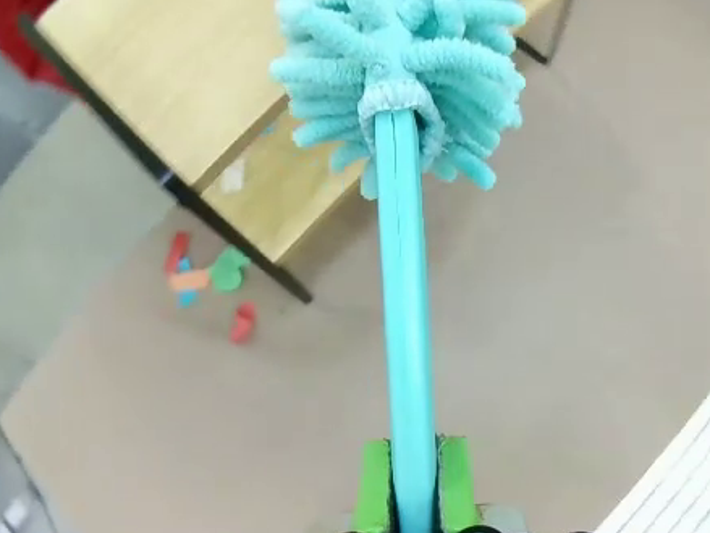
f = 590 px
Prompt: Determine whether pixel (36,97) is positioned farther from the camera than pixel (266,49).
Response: Yep.

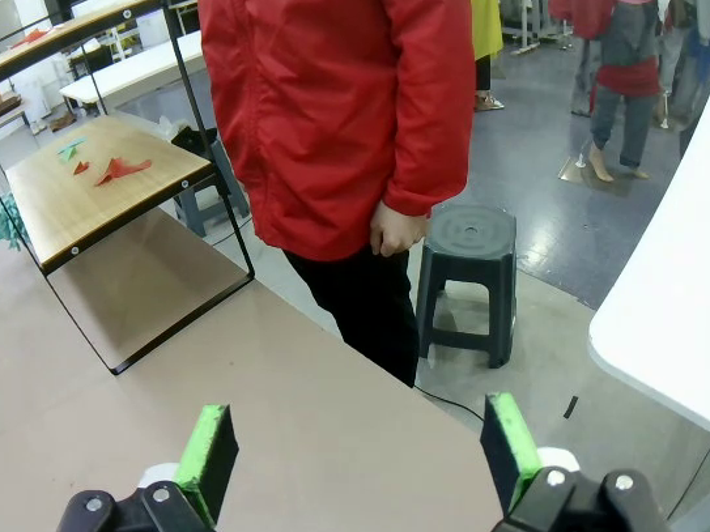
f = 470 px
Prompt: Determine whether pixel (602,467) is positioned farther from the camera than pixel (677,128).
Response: Nope.

